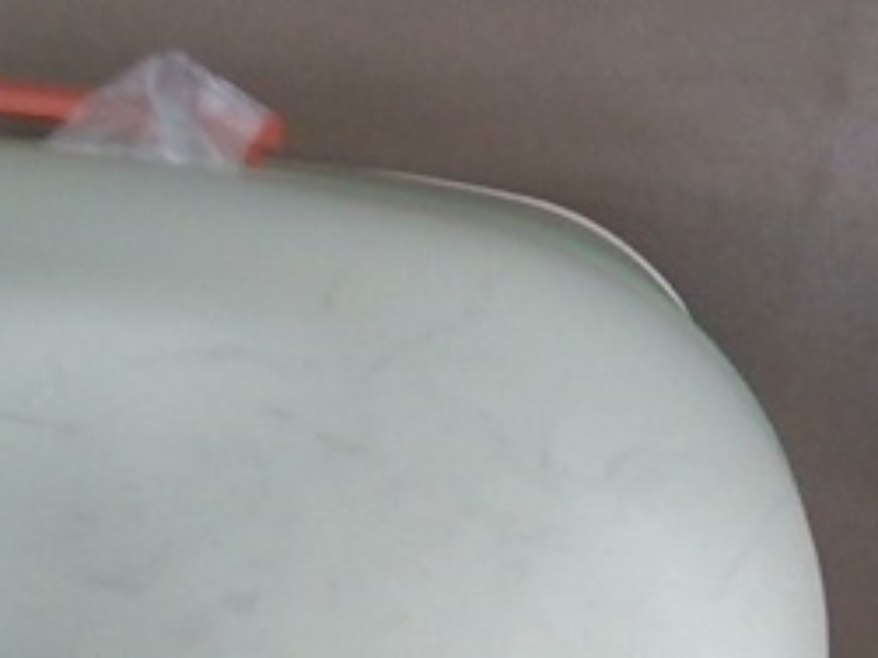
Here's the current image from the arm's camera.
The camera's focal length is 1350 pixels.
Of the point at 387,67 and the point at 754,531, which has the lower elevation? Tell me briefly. The one that's lower is the point at 387,67.
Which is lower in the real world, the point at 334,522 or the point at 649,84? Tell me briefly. The one that's lower is the point at 649,84.
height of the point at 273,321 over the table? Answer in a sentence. Relative to the table, the height of the point at 273,321 is 7.1 inches.
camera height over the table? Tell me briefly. The lens's height over the table is 13.0 inches.
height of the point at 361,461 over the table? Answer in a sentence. Relative to the table, the height of the point at 361,461 is 7.3 inches.
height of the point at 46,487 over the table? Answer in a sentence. Relative to the table, the height of the point at 46,487 is 7.3 inches.
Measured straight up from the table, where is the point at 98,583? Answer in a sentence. Measured up from the table, the point at 98,583 is at 7.4 inches.
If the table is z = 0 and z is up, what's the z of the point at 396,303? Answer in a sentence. Relative to the table, the height of the point at 396,303 is 7.0 inches.
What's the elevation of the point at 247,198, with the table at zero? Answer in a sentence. Relative to the table, the height of the point at 247,198 is 6.6 inches.
